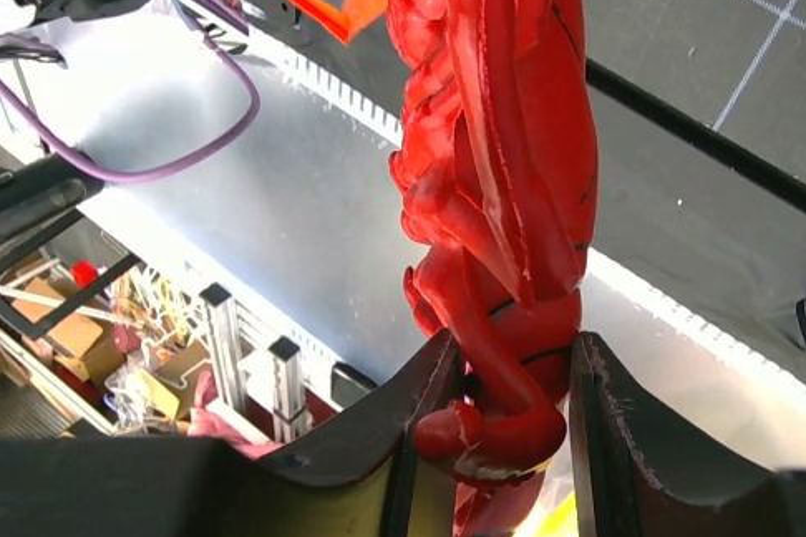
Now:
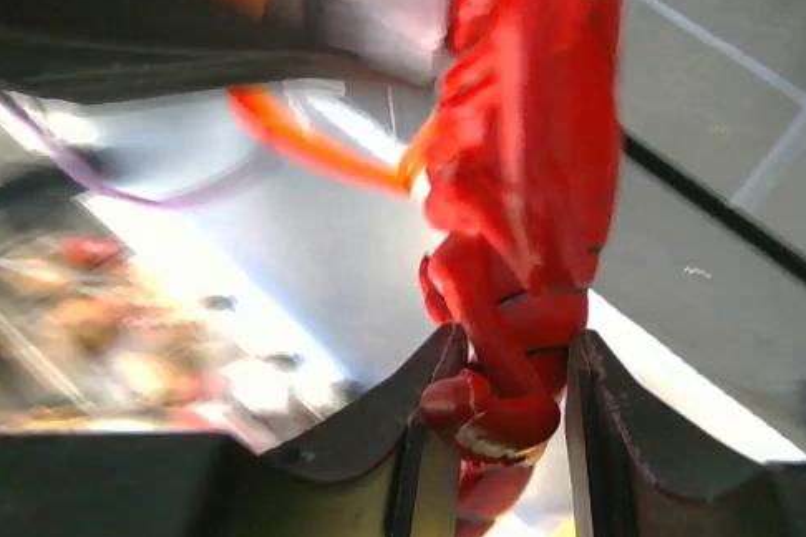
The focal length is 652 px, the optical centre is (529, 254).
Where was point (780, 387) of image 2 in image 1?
[776, 312]
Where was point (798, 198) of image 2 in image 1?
[777, 114]
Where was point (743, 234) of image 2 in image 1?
[725, 159]
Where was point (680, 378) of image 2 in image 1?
[674, 318]
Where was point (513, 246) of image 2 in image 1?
moved
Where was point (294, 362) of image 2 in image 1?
[288, 349]
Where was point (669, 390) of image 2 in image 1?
[664, 331]
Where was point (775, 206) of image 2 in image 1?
[755, 125]
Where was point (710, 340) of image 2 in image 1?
[701, 274]
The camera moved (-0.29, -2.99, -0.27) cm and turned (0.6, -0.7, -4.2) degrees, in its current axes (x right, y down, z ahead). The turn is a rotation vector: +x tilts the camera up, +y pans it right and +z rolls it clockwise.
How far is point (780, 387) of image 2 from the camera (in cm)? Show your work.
Same point in image 1: (776, 312)
Lens distortion: small
Without the rotation = (776, 312) rotated by (-0.6, 0.7, 4.2) degrees = (780, 338)
Shift in y = 338 − 387 = -49 px
Pixels from centre = 338 − 254 = 84 px
Depth = (focal length × move down − pixels from centre × move ahead) ÷ shift = (652 × (-2.99) − 84 × (-0.27)) ÷ (-49) = (-1949.48 − (-22.68)) ÷ (-49) = -1926.8 ÷ (-49) = 39.3 cm
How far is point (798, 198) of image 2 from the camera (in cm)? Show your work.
Same point in image 1: (777, 114)
Lens distortion: small
Without the rotation = (777, 114) rotated by (-0.6, 0.7, 4.2) degrees = (795, 139)
Shift in y = 139 − 198 = -59 px
Pixels from centre = 139 − 254 = -115 px
Depth = (focal length × move down − pixels from centre × move ahead) ÷ shift = (652 × (-2.99) − (-115) × (-0.27)) ÷ (-59) = (-1949.48 − 31.05) ÷ (-59) = -1980.53 ÷ (-59) = 33.6 cm
